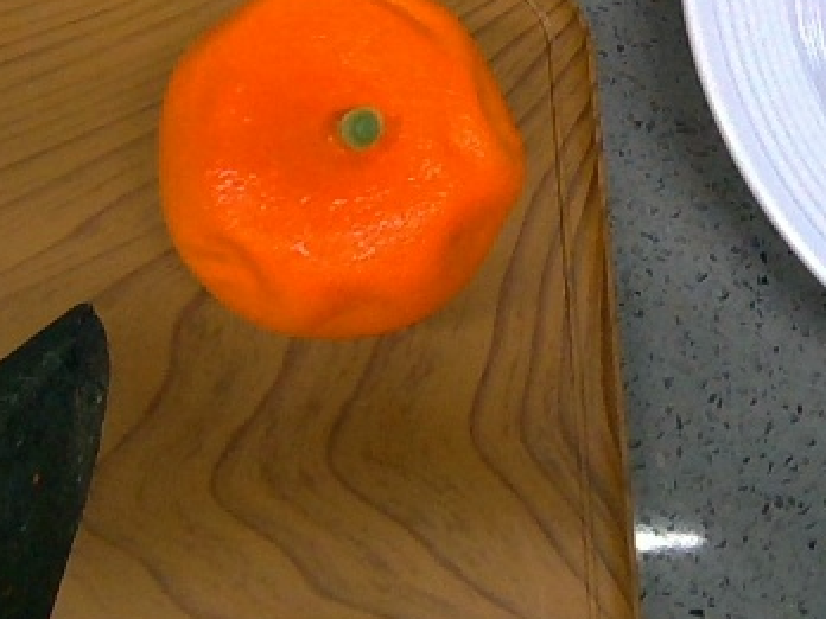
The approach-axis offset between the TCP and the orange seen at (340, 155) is 7.1cm.
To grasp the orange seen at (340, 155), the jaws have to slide left.
